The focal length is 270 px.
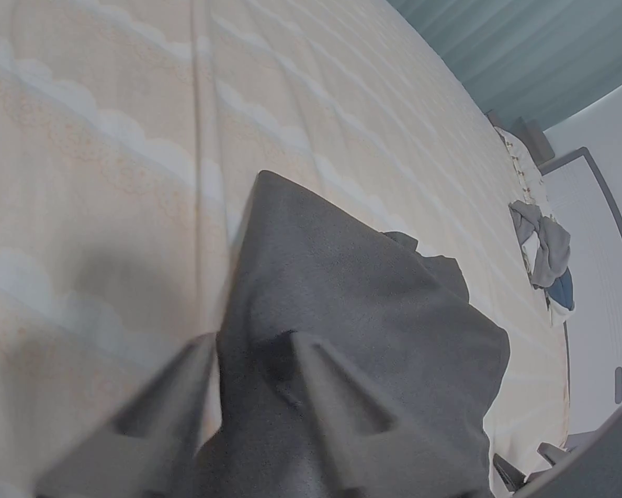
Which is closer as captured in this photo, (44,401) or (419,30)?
(44,401)

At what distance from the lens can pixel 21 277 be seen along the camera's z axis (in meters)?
0.058

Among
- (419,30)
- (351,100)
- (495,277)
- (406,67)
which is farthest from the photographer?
(419,30)

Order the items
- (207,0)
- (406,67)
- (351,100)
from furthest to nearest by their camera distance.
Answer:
(406,67) → (351,100) → (207,0)

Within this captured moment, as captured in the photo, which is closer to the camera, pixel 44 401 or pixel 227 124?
pixel 44 401

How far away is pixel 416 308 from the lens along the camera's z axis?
0.626 ft

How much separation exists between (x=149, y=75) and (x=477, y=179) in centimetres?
56.8

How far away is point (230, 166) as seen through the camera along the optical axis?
0.418ft

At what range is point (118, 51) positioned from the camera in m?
0.094

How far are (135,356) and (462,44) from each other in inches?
69.56

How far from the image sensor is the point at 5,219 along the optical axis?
5.6 cm

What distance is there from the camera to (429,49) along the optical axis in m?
0.872

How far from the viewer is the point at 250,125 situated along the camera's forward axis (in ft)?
0.470

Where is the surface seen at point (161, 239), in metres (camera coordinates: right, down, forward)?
(-0.058, -0.002, 0.096)

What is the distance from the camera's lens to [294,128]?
16.9 cm

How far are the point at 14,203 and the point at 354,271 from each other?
0.534ft

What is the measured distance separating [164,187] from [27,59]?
0.320ft

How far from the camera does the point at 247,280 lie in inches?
4.56

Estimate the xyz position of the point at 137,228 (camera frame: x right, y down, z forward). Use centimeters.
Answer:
(-6.6, -0.6, 9.0)

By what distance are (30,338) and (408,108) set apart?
0.435 metres

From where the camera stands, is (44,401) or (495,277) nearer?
(44,401)

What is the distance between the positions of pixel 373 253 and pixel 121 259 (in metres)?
0.135

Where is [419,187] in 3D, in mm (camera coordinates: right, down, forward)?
(116, -61, 279)
